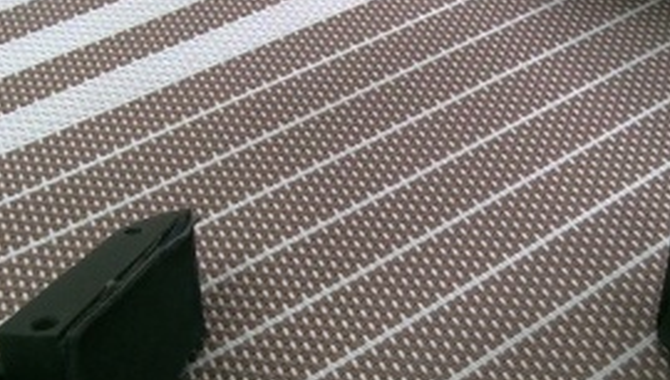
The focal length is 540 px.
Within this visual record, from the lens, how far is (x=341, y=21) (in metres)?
0.138

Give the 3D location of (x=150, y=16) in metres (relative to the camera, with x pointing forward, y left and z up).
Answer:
(0.144, 0.047, 0.044)

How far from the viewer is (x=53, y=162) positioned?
12.3 centimetres

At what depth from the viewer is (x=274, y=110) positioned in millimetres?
126

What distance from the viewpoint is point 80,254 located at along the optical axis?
11.1 centimetres

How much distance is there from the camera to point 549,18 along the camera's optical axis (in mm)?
134

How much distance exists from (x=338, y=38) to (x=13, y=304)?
0.090 metres

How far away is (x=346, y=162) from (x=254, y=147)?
2.1 centimetres

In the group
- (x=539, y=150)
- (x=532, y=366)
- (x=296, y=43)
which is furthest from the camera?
(x=296, y=43)

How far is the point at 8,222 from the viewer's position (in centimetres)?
11.6

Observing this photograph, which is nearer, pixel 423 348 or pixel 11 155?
pixel 423 348

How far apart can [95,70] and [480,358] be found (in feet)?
0.361

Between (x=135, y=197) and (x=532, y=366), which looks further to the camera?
(x=135, y=197)

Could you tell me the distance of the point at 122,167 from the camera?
121 mm

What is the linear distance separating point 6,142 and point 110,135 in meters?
0.023

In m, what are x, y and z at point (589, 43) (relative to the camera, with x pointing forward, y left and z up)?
(0.129, -0.063, 0.036)

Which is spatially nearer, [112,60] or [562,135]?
[562,135]

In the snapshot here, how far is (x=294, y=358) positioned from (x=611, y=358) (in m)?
0.057

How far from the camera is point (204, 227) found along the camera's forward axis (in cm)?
11.2

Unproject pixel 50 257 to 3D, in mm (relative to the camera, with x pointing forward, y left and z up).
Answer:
(112, 56, -13)

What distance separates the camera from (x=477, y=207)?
0.357ft

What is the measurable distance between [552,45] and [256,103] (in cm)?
7.3

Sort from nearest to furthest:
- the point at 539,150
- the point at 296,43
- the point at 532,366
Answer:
1. the point at 532,366
2. the point at 539,150
3. the point at 296,43
